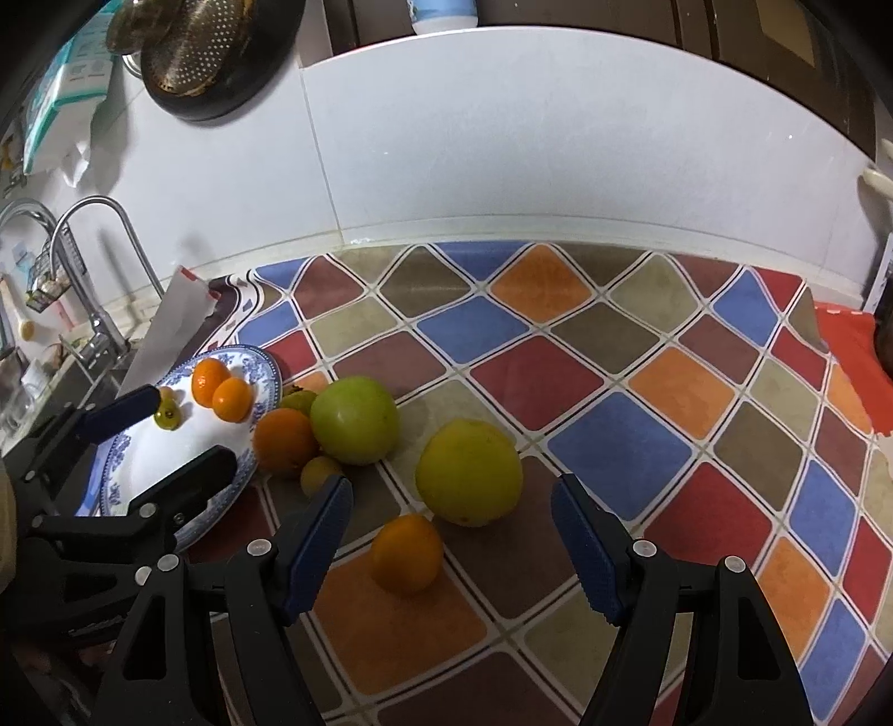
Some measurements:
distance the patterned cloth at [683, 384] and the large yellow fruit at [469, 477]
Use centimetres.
About 17.8 centimetres
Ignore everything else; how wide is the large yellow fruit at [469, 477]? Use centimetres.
About 4.7 centimetres
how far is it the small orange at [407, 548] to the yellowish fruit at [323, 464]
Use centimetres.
About 7.0 centimetres
